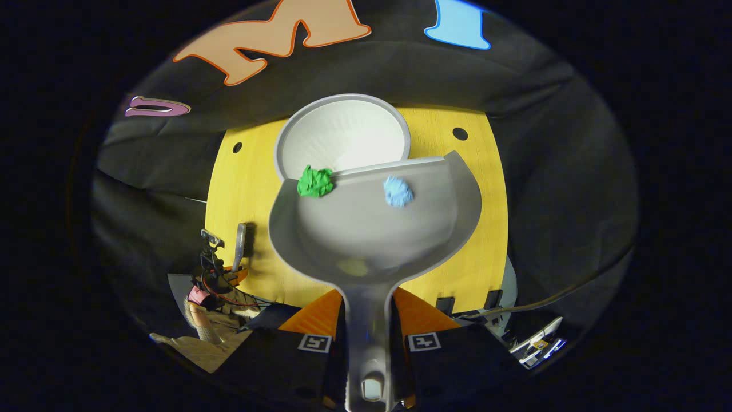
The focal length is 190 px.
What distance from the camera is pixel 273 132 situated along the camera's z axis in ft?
1.860

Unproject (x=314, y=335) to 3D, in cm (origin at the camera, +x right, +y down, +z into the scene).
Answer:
(-2.5, 6.7, 6.6)

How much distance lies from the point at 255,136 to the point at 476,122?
834mm

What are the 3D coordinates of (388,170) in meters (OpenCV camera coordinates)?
(0.023, -0.048, 0.189)

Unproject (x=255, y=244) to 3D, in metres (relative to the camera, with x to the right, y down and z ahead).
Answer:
(-0.378, 0.131, 0.531)

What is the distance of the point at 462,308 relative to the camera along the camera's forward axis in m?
0.423

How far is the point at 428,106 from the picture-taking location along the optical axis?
19.87 inches

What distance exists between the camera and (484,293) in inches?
16.54

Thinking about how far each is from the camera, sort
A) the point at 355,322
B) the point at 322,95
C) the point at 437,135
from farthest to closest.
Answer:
1. the point at 437,135
2. the point at 322,95
3. the point at 355,322

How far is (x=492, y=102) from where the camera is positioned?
13.64 inches

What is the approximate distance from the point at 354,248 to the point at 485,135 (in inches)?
24.15

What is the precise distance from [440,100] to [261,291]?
2.970ft

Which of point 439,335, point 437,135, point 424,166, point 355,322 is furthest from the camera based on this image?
point 437,135

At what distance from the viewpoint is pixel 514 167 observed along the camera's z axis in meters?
0.600

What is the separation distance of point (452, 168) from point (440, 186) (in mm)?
28

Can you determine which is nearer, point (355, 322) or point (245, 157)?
point (355, 322)

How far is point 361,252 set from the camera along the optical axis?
6.25 inches

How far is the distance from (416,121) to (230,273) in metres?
0.789

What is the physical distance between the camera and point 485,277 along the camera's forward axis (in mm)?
427

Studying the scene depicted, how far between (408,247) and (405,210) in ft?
0.130

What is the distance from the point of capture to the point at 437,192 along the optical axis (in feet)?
0.561

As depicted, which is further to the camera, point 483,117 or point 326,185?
point 483,117
